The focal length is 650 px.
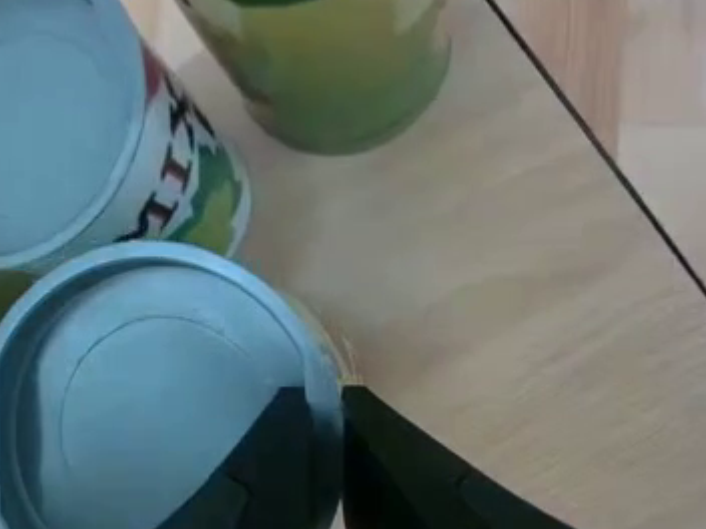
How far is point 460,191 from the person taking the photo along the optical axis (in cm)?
19.9

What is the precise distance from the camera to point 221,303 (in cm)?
10.5

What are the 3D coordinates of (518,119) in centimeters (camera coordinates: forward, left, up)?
(20.0, -4.7, 4.2)

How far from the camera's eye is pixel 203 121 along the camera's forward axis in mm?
162

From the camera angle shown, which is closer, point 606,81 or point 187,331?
point 187,331

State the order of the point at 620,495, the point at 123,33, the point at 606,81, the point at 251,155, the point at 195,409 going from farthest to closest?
the point at 606,81 → the point at 251,155 → the point at 620,495 → the point at 123,33 → the point at 195,409

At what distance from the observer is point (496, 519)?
0.064 meters

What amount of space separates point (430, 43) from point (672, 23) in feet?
0.421

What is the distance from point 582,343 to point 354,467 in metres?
0.120

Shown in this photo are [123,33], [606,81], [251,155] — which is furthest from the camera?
[606,81]

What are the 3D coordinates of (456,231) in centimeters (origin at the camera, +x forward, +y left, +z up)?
(19.7, -2.9, 0.9)

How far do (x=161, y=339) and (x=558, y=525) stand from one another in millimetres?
68

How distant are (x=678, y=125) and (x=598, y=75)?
1.25 inches

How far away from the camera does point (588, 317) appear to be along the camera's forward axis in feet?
0.623

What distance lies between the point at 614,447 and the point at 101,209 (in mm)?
148

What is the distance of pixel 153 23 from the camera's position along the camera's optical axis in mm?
264

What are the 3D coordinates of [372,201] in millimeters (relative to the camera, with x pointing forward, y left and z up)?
(201, -5, 19)

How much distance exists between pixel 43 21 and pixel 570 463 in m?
0.171

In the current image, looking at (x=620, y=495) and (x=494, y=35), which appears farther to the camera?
(x=494, y=35)

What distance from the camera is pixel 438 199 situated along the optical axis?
0.653ft

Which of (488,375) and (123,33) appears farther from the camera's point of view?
(488,375)

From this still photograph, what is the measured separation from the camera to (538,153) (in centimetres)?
19.8

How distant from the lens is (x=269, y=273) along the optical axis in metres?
0.200
